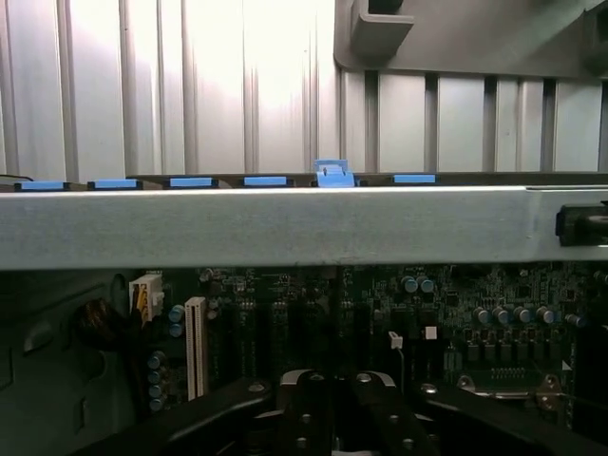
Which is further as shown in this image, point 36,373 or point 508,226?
point 36,373

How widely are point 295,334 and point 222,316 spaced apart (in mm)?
47

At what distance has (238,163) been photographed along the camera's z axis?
0.246m

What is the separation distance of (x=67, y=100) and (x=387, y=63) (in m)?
0.208

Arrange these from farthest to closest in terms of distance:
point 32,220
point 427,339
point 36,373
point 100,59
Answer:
point 100,59, point 427,339, point 36,373, point 32,220

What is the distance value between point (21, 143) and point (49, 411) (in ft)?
0.574

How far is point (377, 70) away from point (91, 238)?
0.217 meters

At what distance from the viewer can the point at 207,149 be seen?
0.803 feet

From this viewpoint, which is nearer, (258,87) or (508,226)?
(508,226)

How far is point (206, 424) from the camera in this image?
85 millimetres

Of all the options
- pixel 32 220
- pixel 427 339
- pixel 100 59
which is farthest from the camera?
pixel 100 59

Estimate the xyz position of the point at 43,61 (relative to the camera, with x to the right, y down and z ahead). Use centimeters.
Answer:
(-16.8, -11.1, 23.9)

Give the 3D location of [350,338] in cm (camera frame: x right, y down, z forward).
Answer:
(3.0, 6.6, 23.4)

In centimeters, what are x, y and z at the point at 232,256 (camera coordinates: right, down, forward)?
(-1.5, 0.5, 8.1)

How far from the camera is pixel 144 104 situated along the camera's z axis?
0.795 ft

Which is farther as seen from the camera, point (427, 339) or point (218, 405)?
point (427, 339)

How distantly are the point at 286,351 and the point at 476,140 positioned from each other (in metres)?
0.185

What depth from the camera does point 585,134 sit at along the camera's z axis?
24.8 centimetres

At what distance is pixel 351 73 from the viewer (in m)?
0.243

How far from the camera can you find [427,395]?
3.85 inches

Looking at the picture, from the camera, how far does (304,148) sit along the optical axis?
246 mm

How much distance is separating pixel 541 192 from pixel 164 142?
0.222 meters

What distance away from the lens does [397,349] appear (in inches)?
8.51
